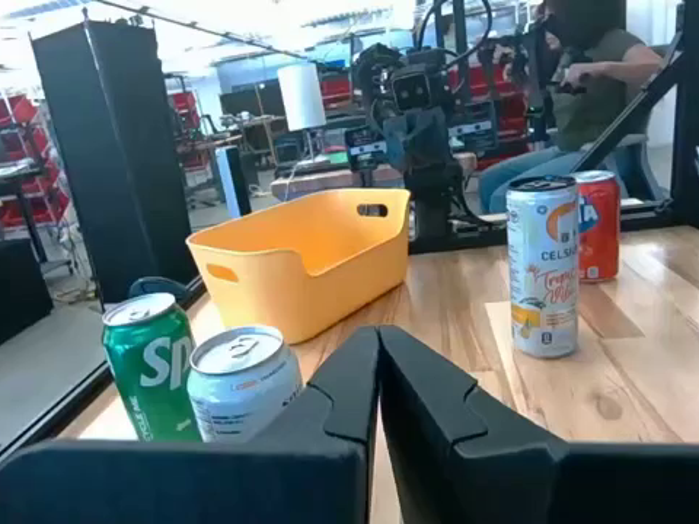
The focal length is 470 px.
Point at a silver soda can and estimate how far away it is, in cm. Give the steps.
Location: (243, 380)
Edges: (191, 399), (297, 367)
Span in the image = √((297 - 191)² + (399 - 367)²) = 111 px
Physical span ≈ 6.1 cm
Depth = focal length × physical span / span in the image = 470 × 6.1 / 111 = 25.8 cm
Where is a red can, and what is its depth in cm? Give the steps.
Location: (600, 191)
Edges: (597, 171), (602, 279)
Span in the image = √((602 - 597)² + (279 - 171)²) = 108 px
Physical span ≈ 12.5 cm
Depth = focal length × physical span / span in the image = 470 × 12.5 / 108 = 54.4 cm
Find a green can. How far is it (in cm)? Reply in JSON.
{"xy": [147, 332], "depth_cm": 34.2}
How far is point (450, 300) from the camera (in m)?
0.575
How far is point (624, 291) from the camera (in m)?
0.522
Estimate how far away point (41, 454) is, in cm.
3.4
